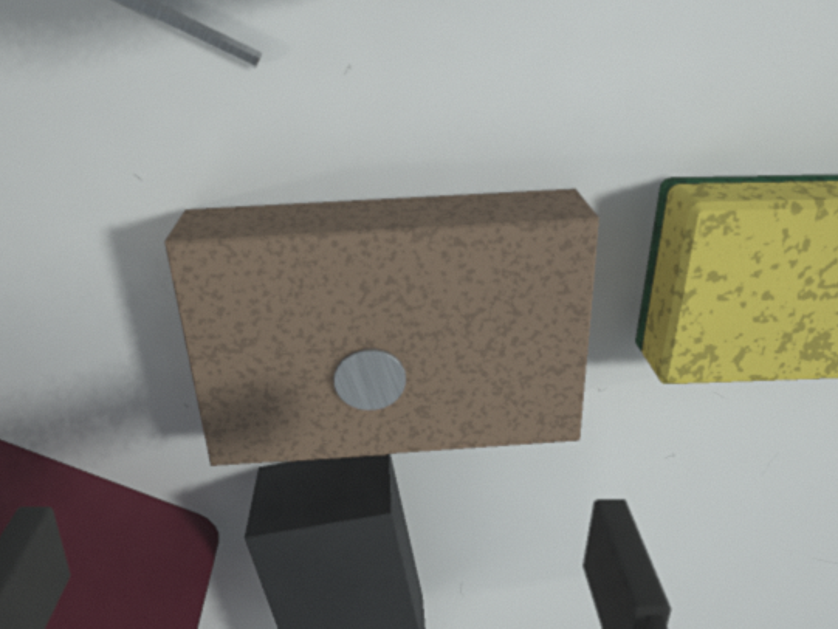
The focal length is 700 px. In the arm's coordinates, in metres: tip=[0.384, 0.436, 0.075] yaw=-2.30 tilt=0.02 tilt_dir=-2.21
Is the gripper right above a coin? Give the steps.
Coin: pixel (369, 378)
Spot straight below the gripper: (342, 338)
Error right in the image ≈ 0.008 m
Error up in the image ≈ -0.013 m
Image right, in the arm's axes = (cos(yaw), sin(yaw)) = (cos(-2.30), sin(-2.30)) = (-0.666, -0.746)
Image up, in the arm's axes = (-sin(yaw), cos(yaw)) = (0.746, -0.666)
Move = error right · image right + error up · image up = 0.008 · (-0.666, -0.746) + (-0.013) · (0.746, -0.666) = (-0.015, 0.003) m
New position = tip + move = (0.384, 0.436) + (-0.015, 0.003) = (0.369, 0.439) m
Distance to move = √((-0.015)² + 0.003²) = 0.015 m
Lined up (within 0.02 m)? 0.015 < 0.02, so yes
